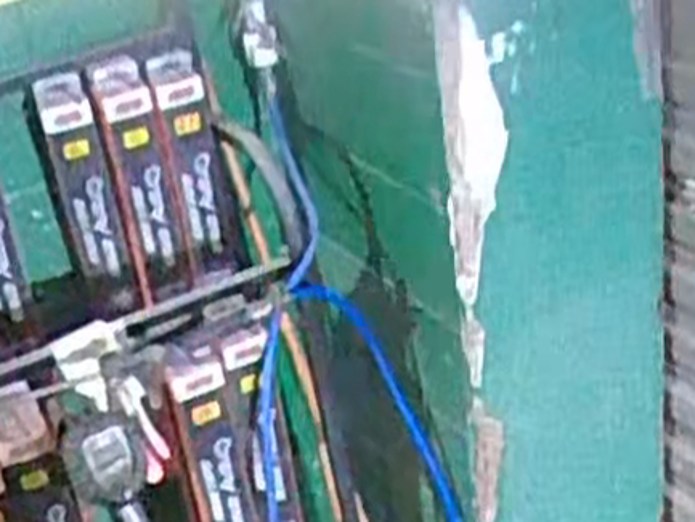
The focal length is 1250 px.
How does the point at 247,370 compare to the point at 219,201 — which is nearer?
the point at 247,370

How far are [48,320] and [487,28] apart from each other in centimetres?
68.9

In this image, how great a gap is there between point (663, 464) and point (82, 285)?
2.816ft

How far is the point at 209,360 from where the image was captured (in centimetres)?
143.6

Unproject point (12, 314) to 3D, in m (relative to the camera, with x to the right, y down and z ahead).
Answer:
(-0.433, 0.069, 1.617)

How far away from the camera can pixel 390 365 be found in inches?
62.67

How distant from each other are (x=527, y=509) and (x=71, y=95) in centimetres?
81.7

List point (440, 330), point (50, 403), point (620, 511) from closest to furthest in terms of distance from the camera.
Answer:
point (50, 403) < point (440, 330) < point (620, 511)

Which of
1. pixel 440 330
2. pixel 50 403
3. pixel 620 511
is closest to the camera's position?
pixel 50 403

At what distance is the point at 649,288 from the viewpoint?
1591 mm

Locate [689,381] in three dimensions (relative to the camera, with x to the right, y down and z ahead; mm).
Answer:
(477, 168, 1730)

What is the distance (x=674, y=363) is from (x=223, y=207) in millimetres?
655

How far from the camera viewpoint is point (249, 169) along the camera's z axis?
1725mm

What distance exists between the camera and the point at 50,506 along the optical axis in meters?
1.403

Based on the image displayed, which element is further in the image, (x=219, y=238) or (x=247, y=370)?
(x=219, y=238)

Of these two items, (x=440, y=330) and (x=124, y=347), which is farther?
(x=440, y=330)

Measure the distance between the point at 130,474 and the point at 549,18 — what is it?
0.666 meters

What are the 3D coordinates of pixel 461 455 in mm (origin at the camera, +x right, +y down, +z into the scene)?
(150, 256, 1635)

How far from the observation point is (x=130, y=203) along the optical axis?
1.653 meters

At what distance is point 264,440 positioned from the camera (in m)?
1.543

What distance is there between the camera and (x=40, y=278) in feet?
5.408

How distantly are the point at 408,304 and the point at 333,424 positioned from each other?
0.788ft

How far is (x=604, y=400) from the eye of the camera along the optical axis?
5.512ft
